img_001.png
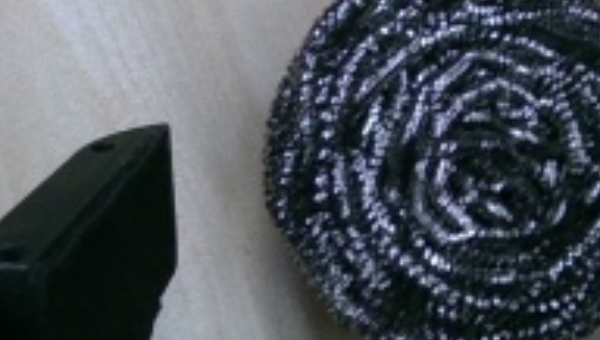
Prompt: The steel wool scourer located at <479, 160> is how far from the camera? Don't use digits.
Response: eight centimetres

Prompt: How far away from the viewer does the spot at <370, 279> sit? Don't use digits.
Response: nine centimetres

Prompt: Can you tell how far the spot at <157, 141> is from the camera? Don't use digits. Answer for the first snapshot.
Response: nine centimetres

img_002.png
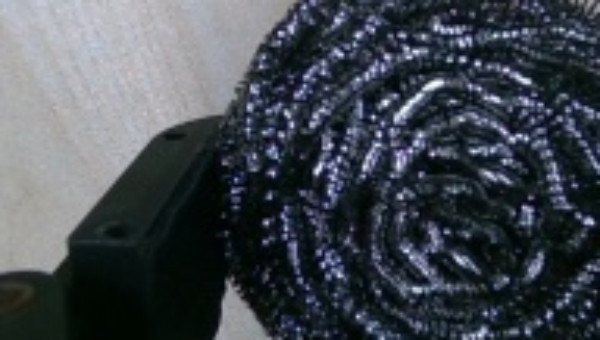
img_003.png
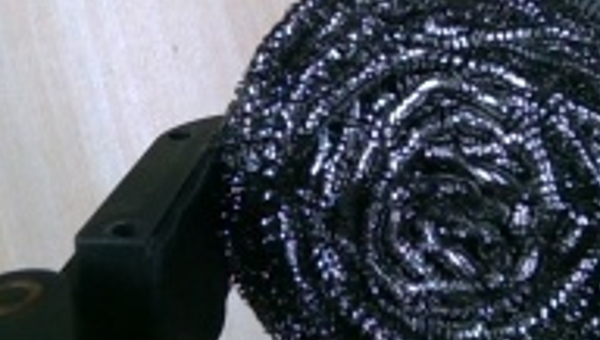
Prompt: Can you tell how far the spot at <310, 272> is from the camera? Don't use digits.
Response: seven centimetres

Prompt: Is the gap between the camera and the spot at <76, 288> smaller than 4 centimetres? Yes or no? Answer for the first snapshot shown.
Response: no

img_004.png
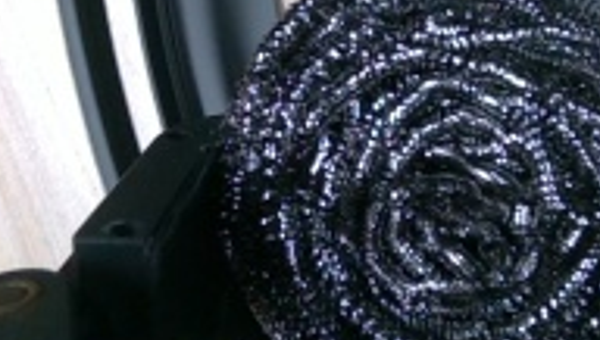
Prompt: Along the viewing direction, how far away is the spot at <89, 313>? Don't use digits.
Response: seven centimetres

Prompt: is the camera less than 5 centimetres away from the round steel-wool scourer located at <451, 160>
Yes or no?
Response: no

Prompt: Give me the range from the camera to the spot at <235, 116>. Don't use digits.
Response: seven centimetres

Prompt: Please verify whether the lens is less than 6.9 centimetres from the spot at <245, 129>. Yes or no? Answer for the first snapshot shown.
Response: no

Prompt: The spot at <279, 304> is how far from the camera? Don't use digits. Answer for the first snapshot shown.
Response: thirteen centimetres

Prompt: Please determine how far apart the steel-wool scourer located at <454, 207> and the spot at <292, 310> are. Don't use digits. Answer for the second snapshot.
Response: two centimetres

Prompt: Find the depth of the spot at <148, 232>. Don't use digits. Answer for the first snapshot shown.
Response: nine centimetres

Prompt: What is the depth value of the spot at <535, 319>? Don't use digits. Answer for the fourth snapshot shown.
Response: six centimetres

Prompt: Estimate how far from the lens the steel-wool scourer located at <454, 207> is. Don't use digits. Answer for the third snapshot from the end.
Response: six centimetres

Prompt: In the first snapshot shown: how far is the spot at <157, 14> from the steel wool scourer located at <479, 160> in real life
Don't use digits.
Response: seven centimetres

